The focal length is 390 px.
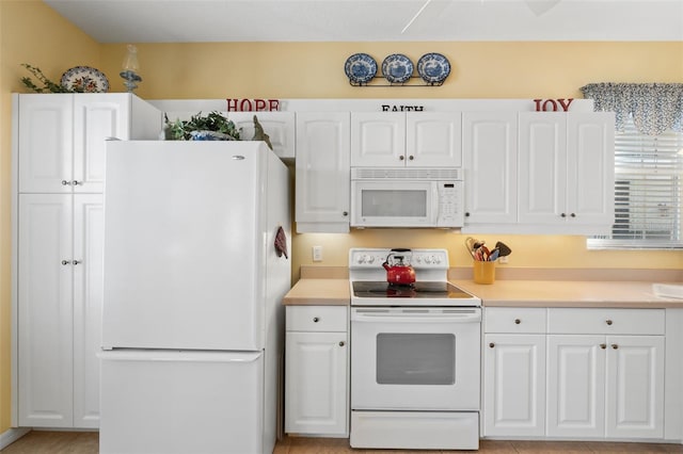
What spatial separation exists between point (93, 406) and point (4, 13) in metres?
2.35

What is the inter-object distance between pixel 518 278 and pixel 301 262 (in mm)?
1657

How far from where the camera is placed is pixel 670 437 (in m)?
2.25

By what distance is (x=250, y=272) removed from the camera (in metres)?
1.92

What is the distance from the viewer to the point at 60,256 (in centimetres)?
234

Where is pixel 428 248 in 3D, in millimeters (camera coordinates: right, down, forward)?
(670, 169, 3010)

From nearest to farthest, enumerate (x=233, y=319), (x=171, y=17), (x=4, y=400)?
(x=233, y=319) → (x=4, y=400) → (x=171, y=17)

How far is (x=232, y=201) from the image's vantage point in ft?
6.30

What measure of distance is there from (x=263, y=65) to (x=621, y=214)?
300 cm

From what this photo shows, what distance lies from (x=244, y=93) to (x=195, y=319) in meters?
1.89

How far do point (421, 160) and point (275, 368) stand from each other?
64.3 inches

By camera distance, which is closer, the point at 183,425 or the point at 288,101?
the point at 183,425

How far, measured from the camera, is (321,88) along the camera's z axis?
3.04m

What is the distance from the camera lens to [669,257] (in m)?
2.97

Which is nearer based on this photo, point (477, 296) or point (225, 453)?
point (225, 453)

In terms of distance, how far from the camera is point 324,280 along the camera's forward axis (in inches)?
116

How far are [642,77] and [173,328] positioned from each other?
3.69 meters

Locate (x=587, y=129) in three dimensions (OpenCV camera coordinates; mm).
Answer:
(1667, -662, 2646)

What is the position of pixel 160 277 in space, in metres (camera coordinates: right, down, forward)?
(-0.89, 0.25, 1.92)

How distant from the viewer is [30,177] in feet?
7.60

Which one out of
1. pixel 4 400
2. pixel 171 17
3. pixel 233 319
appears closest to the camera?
pixel 233 319

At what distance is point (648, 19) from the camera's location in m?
2.69
